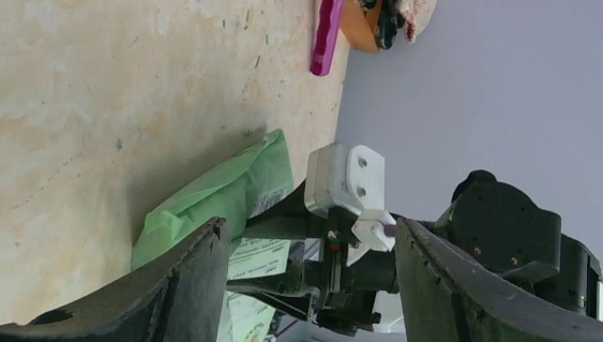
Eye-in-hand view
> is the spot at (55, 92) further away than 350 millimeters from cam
no
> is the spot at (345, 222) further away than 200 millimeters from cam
yes
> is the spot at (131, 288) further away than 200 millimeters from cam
no
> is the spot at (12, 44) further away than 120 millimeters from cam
yes
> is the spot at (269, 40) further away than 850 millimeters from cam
no
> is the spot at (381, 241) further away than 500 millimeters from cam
no
